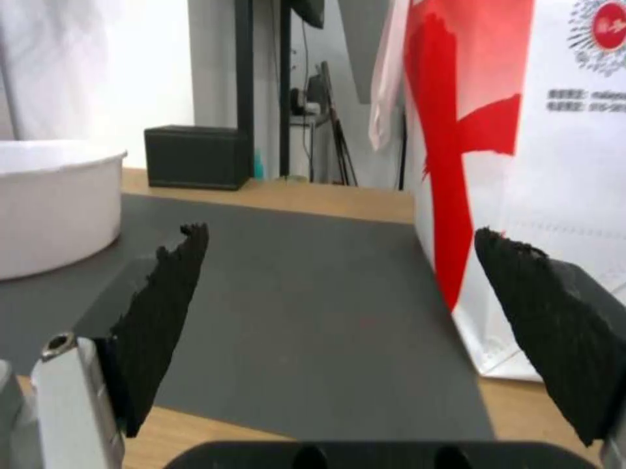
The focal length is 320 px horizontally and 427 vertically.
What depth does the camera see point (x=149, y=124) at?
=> 83.0 cm
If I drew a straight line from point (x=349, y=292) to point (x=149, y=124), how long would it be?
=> 71.9 cm
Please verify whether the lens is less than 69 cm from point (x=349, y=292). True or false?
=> True
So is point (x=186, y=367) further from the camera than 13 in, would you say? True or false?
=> False
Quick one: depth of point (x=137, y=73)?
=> 80.2 cm
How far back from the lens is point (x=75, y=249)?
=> 36.3 cm
